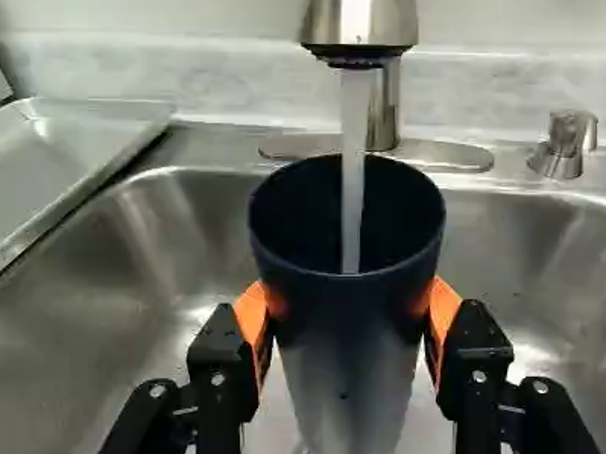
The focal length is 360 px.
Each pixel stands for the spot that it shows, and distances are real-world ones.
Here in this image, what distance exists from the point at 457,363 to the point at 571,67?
0.413 m

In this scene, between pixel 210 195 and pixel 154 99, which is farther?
pixel 154 99

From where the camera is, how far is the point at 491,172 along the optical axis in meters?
0.359

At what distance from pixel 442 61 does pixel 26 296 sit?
461 millimetres

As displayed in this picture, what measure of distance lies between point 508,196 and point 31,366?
1.484 feet

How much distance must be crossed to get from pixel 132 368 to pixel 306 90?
38.3 centimetres

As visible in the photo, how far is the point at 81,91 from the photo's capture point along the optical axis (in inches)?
20.74

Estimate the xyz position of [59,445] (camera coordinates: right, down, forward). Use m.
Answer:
(-0.221, 0.200, 0.356)

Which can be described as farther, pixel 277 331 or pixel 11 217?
pixel 11 217

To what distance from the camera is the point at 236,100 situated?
0.484m

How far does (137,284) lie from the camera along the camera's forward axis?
43.1 cm

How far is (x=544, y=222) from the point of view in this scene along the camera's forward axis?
33.8 cm

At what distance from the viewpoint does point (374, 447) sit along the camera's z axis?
17.9 centimetres

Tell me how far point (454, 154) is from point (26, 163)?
0.484 metres

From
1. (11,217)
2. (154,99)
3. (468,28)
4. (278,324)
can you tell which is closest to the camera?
(278,324)

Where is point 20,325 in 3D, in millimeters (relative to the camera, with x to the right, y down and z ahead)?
(-225, 79, 317)

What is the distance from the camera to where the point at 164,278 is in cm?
46.1

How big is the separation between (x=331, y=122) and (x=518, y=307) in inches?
12.64

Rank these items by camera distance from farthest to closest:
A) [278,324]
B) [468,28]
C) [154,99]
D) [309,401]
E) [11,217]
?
[154,99], [468,28], [11,217], [309,401], [278,324]

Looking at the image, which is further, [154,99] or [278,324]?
[154,99]

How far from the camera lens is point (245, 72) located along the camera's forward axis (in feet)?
1.514

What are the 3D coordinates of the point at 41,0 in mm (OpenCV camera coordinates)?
(-331, -289, 491)

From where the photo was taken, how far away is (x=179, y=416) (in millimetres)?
122
